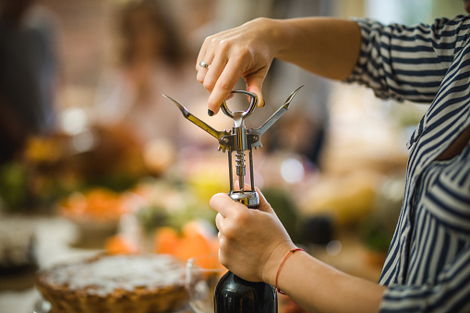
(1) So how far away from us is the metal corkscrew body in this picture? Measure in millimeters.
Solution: 793
